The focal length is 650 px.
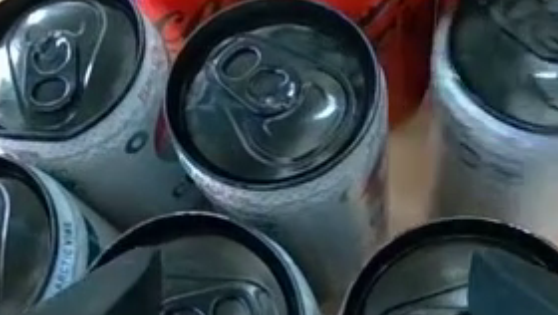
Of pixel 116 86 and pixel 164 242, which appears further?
pixel 116 86

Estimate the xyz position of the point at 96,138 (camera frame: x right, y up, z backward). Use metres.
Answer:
(-0.047, 0.005, -0.167)

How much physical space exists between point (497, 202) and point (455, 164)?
1.6 cm

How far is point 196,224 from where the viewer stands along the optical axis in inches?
5.87

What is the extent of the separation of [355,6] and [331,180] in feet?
0.288

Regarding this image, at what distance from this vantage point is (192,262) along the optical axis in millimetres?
145

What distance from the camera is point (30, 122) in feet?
0.554

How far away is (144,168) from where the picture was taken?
0.609ft

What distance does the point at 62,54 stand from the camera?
0.176 meters

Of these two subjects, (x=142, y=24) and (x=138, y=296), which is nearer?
(x=138, y=296)

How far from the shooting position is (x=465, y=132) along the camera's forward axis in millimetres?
159

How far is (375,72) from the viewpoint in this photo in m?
0.156

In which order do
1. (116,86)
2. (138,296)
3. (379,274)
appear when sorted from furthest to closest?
(116,86) → (379,274) → (138,296)

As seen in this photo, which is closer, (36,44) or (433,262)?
(433,262)

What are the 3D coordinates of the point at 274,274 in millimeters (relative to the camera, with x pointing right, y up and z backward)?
(-1, -26, -142)

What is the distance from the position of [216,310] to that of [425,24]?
0.143 metres

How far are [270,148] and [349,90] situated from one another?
2.4 cm

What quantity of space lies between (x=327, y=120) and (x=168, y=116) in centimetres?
3.9

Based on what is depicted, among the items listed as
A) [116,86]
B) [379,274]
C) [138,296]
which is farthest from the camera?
[116,86]

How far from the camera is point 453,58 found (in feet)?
0.514

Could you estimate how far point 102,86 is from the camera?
17.0cm

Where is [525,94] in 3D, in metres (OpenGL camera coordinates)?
(0.056, 0.014, -0.148)

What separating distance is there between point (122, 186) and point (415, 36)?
11.9 centimetres
